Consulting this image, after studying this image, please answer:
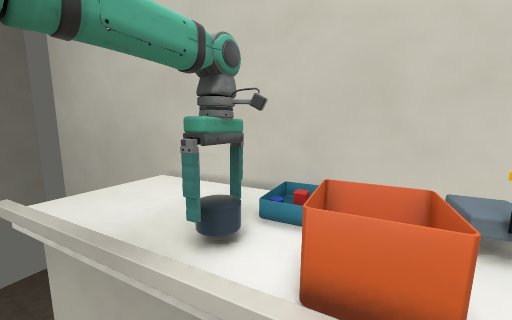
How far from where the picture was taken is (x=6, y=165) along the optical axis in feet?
8.111

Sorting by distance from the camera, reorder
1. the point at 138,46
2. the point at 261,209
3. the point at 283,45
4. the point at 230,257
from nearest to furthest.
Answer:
1. the point at 138,46
2. the point at 230,257
3. the point at 261,209
4. the point at 283,45

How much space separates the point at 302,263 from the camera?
27.1 centimetres

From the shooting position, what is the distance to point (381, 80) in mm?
632

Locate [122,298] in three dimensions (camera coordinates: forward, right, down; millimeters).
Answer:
(491, -294, 305)

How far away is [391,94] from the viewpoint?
0.626m

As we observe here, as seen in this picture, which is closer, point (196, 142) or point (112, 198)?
point (196, 142)

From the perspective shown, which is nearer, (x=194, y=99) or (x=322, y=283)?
(x=322, y=283)

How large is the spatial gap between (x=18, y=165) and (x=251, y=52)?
3.263 meters

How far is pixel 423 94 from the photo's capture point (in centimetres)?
59.5

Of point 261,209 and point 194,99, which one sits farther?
point 194,99

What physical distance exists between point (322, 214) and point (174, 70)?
0.938 metres

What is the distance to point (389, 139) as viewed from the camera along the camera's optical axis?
0.642m

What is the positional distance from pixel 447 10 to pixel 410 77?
0.544 feet

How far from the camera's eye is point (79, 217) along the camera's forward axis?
21.26 inches

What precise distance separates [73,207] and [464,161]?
1.041 meters

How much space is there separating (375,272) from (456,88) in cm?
58.6

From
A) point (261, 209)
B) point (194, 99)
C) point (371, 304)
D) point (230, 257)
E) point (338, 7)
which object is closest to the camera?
point (371, 304)

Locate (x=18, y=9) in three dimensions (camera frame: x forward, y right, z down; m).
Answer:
(0.189, -0.201, -0.127)

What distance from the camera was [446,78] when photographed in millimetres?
570

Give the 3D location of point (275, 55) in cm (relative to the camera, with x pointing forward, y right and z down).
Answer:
(75.7, 6.6, -35.5)

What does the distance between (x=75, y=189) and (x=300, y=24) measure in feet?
5.356

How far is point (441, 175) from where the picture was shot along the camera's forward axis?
60.0 centimetres
